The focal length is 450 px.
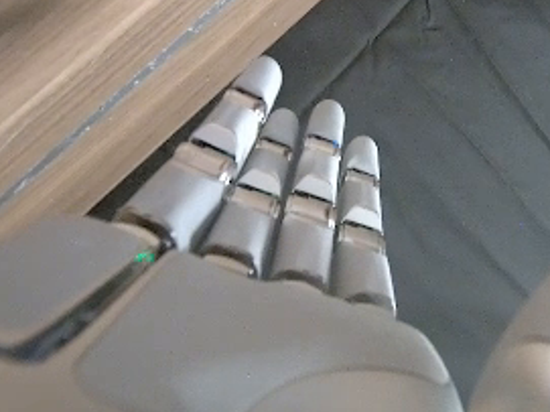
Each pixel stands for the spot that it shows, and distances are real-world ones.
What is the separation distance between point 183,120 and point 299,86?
0.499 ft

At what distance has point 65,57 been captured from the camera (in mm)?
237

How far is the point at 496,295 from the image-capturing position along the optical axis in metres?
0.641

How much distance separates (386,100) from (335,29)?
111 millimetres

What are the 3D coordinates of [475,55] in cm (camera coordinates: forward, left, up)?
(59.0, -28.6, 19.7)

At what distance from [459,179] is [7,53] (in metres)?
0.559

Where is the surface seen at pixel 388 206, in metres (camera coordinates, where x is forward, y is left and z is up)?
(0.621, -0.164, 0.000)

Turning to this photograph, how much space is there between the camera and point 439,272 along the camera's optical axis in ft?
2.084

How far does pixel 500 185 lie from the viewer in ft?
2.024

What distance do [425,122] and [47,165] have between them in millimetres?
455

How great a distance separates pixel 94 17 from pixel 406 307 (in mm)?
548

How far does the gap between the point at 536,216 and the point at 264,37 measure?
461 millimetres

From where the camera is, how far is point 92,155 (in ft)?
1.329

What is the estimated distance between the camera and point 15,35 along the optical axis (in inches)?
7.64

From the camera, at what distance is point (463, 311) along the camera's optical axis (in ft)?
2.113

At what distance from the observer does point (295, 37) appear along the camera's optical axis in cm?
58.9

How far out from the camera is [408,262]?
2.075 ft

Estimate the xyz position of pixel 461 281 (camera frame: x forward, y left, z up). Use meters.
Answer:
(0.637, -0.280, -0.104)
